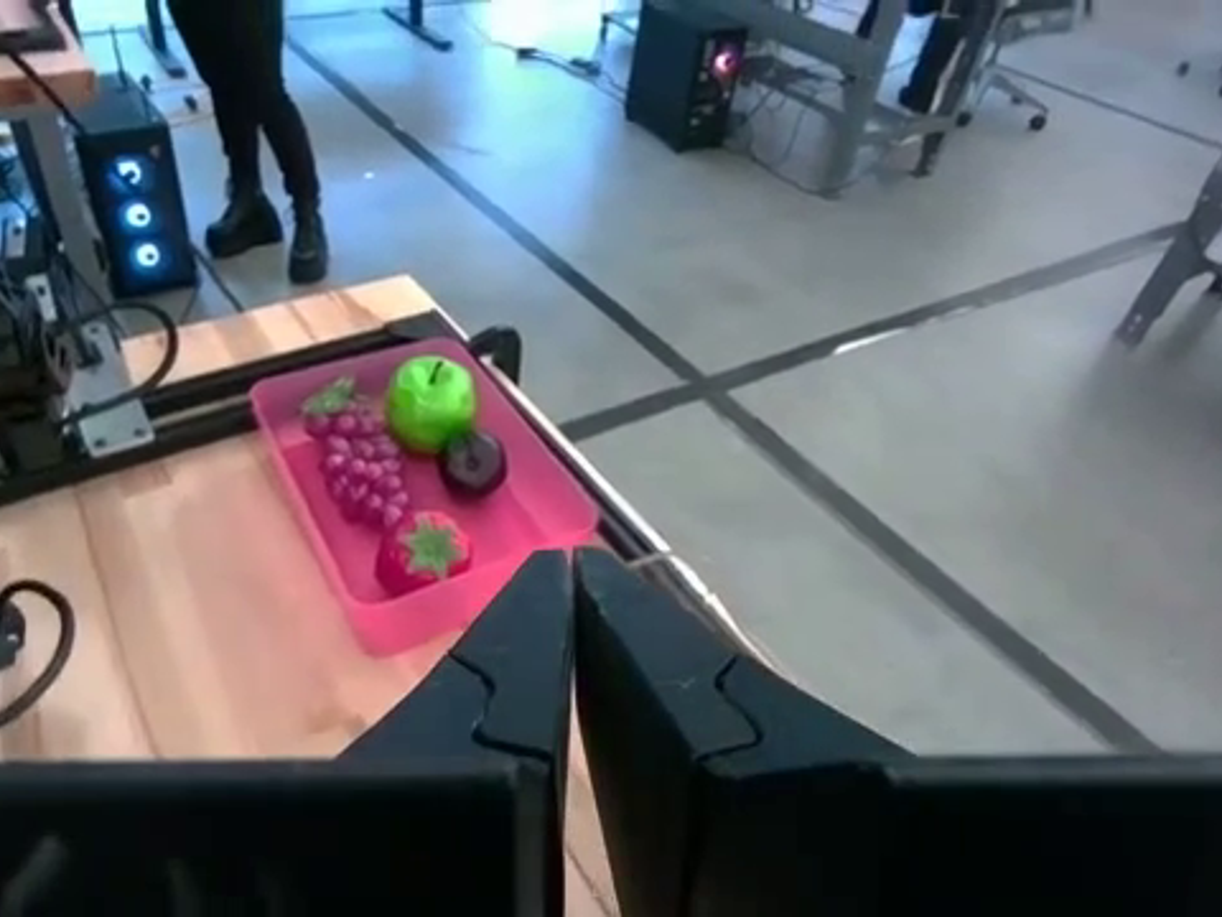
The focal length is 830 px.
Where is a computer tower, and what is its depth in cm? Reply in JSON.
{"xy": [691, 39], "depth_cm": 325.0}
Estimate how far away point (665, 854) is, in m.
0.071
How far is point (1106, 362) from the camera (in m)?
2.474
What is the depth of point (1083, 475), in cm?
208.7
